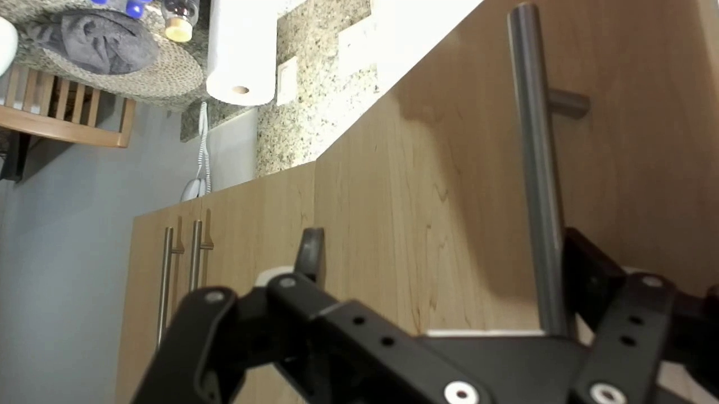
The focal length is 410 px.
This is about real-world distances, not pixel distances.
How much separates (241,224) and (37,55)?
3.108 feet

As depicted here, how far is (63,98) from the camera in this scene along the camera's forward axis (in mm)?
1428

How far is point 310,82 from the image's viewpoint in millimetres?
1014

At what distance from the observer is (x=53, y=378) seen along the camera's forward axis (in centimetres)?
204.0

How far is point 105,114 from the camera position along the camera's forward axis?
5.425 ft

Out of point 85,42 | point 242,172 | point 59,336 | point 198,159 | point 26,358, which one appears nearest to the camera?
point 85,42

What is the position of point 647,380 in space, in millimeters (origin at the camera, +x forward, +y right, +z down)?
(73, 50, 31)

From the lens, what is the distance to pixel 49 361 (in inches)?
83.23

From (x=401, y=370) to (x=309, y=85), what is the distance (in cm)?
100.0

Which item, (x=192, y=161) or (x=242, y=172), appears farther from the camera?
(x=192, y=161)

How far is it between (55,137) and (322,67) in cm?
106.3

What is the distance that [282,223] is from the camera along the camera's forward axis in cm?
53.9

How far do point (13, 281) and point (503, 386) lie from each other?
370.5 cm

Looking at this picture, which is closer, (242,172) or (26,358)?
(242,172)

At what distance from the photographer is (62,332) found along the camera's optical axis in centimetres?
204.9

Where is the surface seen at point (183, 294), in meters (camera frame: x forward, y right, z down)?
(0.645, -0.280, 0.145)

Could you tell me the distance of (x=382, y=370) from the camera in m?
0.08

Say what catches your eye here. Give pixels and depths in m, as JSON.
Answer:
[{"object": "chair", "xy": [61, 127], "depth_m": 1.430}, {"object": "grey cloth", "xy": [101, 42], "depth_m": 0.946}]
